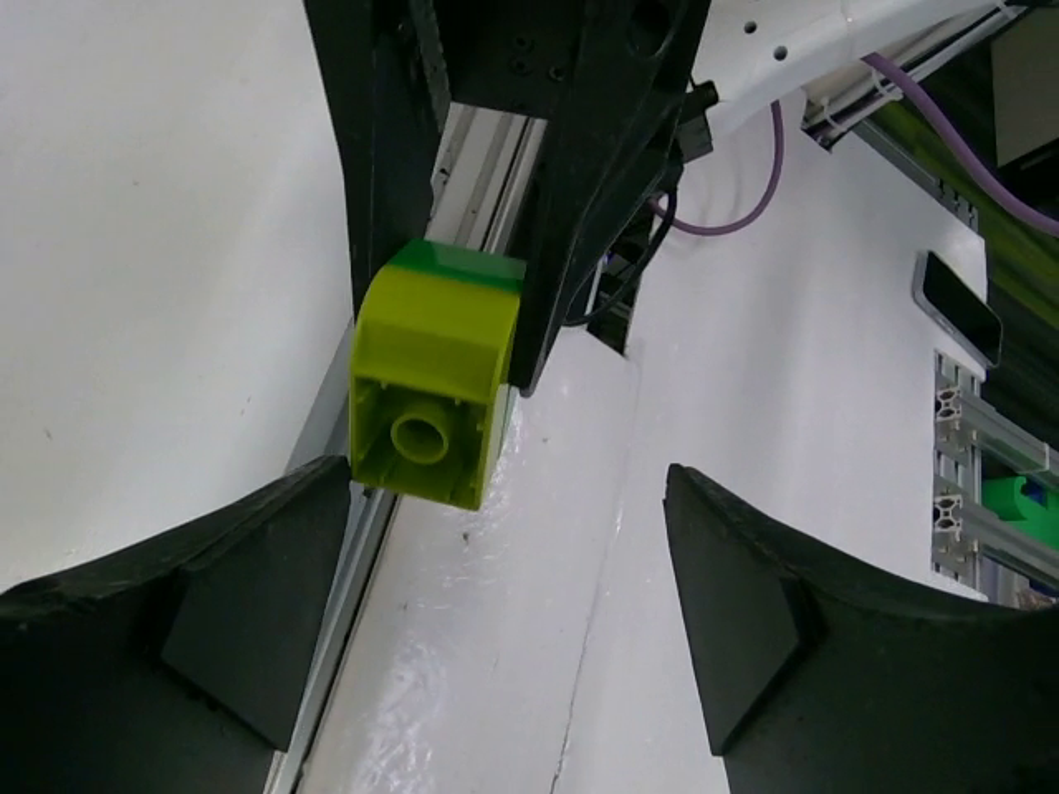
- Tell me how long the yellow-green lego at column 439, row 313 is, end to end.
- 59 millimeters
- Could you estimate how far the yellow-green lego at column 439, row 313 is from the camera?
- 136 millimeters
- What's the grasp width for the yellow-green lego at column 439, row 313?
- 33 millimeters
